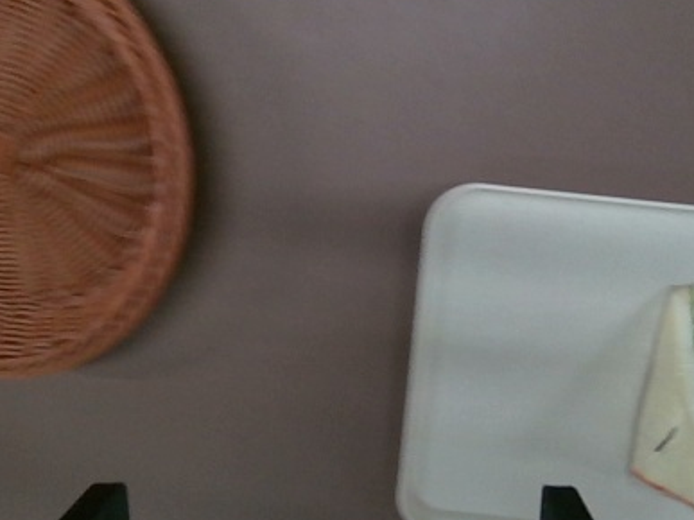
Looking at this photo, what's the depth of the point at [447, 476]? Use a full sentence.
The camera is separated from the point at [447, 476] by 50.6 centimeters.
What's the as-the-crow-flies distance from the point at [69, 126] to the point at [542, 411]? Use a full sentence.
Measured in 3D, the distance from the point at [69, 126] to the point at [542, 411] is 37.5 centimeters.
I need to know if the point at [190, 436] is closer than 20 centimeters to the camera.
no
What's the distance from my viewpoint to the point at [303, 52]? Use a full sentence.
Along the camera's viewing axis, the point at [303, 52] is 44.9 centimeters out.
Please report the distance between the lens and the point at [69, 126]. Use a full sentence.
The distance from the camera to the point at [69, 126] is 46.8 centimeters.
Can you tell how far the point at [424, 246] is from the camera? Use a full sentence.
In camera coordinates, the point at [424, 246] has a depth of 46.4 centimeters.
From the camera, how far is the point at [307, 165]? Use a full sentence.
The photo places the point at [307, 165] at a depth of 46.7 centimeters.
